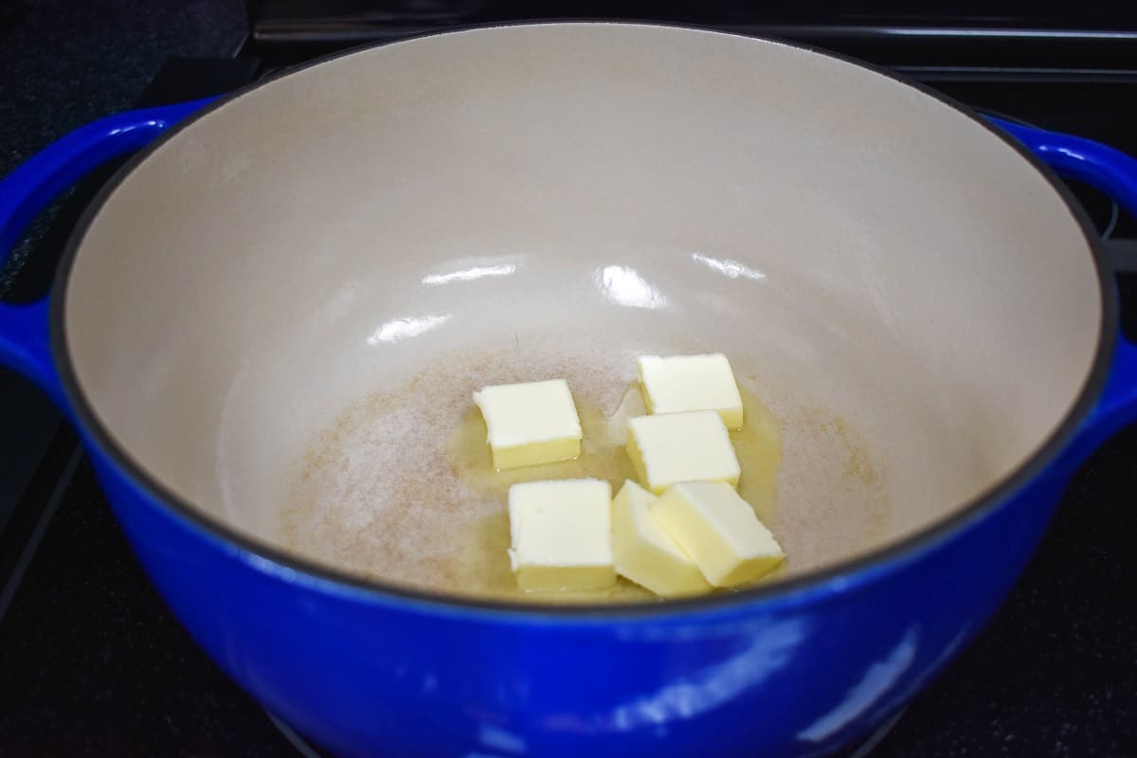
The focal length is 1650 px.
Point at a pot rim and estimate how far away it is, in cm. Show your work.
Location: (671, 607)
Edges: (74, 408), (1092, 400)
Apparent span = sqrt((1092 - 74)^2 + (408 - 400)^2) = 1018 px
Physical span ≈ 22.0 cm
Depth = focal length * physical span / apparent span = 1650 * 22.0 / 1018 = 35.7 cm
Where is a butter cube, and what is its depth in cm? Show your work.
Location: (717, 532)
Edges: (664, 492), (769, 570)
Apparent span = sqrt((769 - 664)^2 + (570 - 492)^2) = 131 px
Physical span ≈ 3.7 cm
Depth = focal length * physical span / apparent span = 1650 * 3.7 / 131 = 46.6 cm
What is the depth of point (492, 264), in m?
0.582
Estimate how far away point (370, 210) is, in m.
0.562
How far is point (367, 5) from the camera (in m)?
0.647
